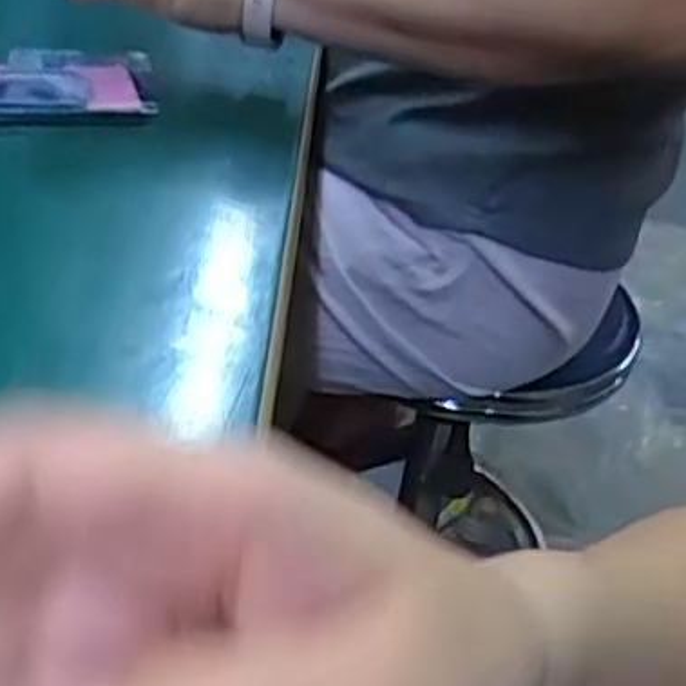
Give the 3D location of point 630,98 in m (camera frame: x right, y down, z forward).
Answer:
(0.177, -0.151, 0.637)

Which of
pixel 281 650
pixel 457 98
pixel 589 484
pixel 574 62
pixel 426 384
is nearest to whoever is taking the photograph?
pixel 281 650

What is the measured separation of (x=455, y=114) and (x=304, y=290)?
6.39 inches

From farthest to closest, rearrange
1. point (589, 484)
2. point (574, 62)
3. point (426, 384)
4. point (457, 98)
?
1. point (589, 484)
2. point (426, 384)
3. point (457, 98)
4. point (574, 62)

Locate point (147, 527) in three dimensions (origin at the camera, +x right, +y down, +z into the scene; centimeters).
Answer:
(-3.1, 3.0, 16.4)

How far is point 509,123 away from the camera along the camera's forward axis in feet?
2.30

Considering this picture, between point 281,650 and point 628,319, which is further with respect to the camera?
point 628,319

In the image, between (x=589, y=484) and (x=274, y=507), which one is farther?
(x=589, y=484)

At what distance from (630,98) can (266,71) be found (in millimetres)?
225

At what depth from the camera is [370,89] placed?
0.71m

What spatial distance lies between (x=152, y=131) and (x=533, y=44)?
0.673 ft

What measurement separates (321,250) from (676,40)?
0.28 meters

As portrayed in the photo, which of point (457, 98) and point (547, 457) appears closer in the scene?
point (457, 98)

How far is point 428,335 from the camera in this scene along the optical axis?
0.74 meters

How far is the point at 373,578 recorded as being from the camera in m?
0.17

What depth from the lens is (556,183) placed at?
70.1 centimetres

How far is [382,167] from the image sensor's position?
2.338 feet

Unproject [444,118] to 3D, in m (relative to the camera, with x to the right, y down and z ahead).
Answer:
(0.069, -0.153, 0.699)

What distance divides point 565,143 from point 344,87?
163 mm

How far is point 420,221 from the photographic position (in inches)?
27.89

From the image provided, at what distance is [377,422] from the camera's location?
3.626ft

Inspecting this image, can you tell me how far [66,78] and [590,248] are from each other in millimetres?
384

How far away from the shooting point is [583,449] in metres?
1.08
